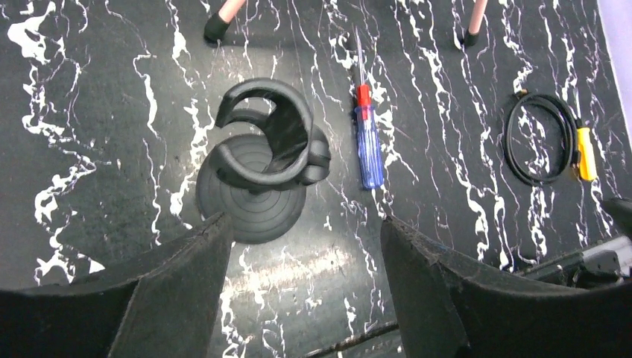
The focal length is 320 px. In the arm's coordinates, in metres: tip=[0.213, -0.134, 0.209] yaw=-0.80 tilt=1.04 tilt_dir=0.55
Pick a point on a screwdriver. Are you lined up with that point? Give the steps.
Screwdriver: at (368, 149)
Spot straight below the gripper: (240, 220)
Offset right in the picture ≈ 0.140 m
Offset up in the picture ≈ 0.081 m
Picture right, in the arm's axes = (cos(yaw), sin(yaw)) = (cos(-0.80), sin(-0.80)) = (0.697, -0.717)
Picture up, in the arm's axes = (-sin(yaw), cos(yaw)) = (0.717, 0.697)
Move = offset right · picture right + offset up · picture up = 0.140 · (0.697, -0.717) + 0.081 · (0.717, 0.697) = (0.156, -0.044) m
Goal = tip + move = (0.213, -0.134) + (0.156, -0.044) = (0.369, -0.178) m
Distance to move = √(0.156² + (-0.044)²) = 0.162 m
Lined up (within 0.02 m)? 0.162 ≥ 0.02, so no
